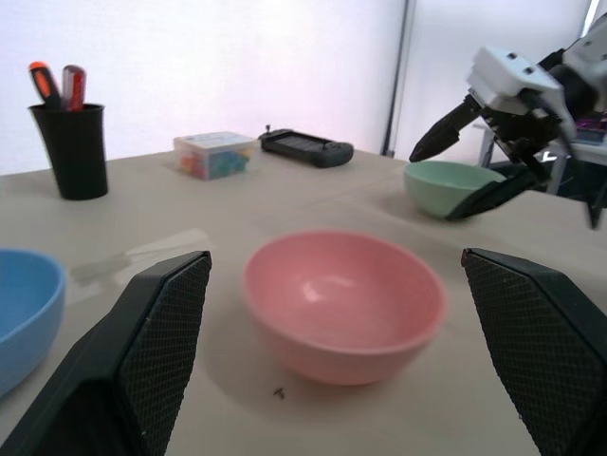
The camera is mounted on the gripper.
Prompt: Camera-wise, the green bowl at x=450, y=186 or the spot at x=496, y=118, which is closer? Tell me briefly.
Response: The spot at x=496, y=118.

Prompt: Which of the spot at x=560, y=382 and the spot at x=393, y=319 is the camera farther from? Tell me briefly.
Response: The spot at x=393, y=319, I'd say.

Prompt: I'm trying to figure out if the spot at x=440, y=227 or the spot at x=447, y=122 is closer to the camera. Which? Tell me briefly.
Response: Going with the spot at x=447, y=122.

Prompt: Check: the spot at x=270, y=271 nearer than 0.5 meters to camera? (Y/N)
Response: Y

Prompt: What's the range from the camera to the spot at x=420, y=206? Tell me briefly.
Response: Somewhere near 0.510 meters.

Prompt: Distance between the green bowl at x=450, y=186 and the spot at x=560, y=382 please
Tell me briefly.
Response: Straight line: 0.413 meters.

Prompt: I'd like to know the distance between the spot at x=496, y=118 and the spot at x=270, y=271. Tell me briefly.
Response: Somewhere around 0.221 meters.

